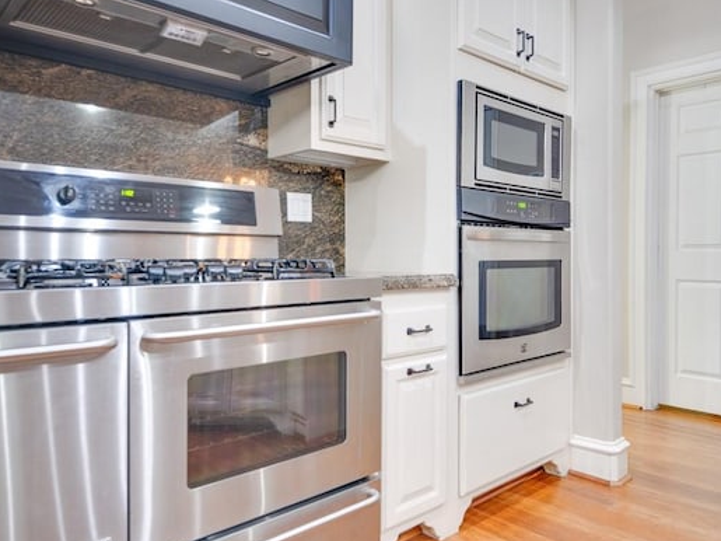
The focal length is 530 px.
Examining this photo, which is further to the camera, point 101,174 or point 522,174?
point 522,174

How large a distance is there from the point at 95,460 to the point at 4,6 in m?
1.06

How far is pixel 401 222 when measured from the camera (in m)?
1.96

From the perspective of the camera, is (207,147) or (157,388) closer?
(157,388)

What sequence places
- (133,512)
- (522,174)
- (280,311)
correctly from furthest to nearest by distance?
(522,174) > (280,311) > (133,512)

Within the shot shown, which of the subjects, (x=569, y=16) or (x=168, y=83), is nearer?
(x=168, y=83)

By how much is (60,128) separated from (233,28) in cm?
59

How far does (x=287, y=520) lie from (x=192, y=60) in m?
1.32

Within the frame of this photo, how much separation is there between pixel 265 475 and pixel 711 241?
3078 millimetres

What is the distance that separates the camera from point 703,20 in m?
3.07

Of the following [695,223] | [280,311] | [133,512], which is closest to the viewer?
[133,512]

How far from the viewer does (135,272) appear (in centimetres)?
125

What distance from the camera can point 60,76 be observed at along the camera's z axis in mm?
1546

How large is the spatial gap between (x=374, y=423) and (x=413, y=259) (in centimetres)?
64

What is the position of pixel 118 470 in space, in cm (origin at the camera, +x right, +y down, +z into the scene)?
(-47, 39, 108)

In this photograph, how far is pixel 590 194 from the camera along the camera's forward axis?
232cm

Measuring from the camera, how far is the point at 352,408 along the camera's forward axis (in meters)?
1.46

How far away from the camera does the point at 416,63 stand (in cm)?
195

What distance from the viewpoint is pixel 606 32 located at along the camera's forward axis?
2245 millimetres

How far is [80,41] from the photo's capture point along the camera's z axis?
1.46 meters

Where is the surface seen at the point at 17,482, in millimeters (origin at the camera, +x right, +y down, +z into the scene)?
(-601, 373, 971)

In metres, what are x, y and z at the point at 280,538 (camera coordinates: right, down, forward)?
(-0.19, 0.65, 1.30)

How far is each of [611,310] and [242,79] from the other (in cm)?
176
